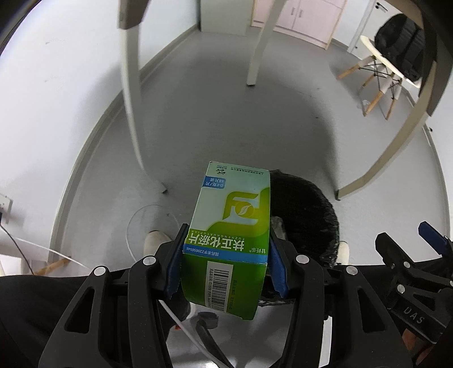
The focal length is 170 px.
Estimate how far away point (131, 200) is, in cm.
56.1
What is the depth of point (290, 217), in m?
0.450
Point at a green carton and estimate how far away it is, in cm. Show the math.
Pixel: (227, 240)
Opposite edges: (188, 232), (268, 247)
Apparent span = √((268 - 188)² + (247 - 232)²) = 81 px
Physical span ≈ 4.4 cm
Depth = focal length · physical span / apparent span = 170 · 4.4 / 81 = 9.2 cm
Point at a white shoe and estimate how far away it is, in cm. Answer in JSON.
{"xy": [155, 238], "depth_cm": 47.2}
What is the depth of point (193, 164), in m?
0.616
